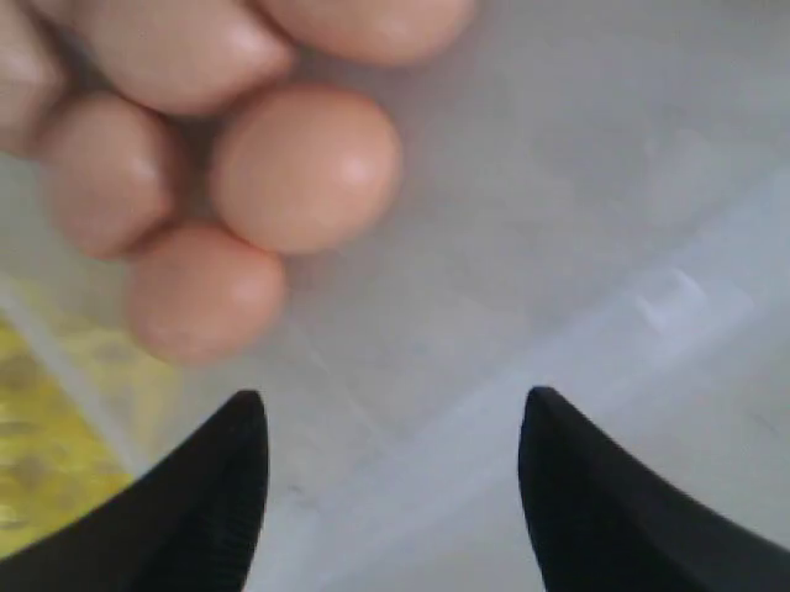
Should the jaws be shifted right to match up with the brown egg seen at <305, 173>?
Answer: No
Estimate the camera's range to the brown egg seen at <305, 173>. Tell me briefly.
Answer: 169 mm.
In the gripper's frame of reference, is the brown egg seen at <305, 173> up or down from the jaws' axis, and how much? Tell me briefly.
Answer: You need 38 mm up.
